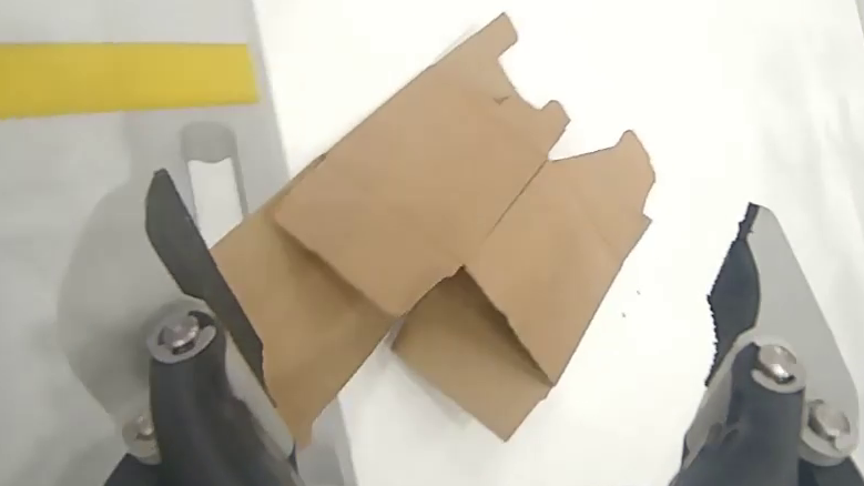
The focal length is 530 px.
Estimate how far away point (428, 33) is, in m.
0.27
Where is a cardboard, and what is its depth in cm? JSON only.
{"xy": [440, 215], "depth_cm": 23.6}
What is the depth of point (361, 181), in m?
0.23
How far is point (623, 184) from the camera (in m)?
0.30
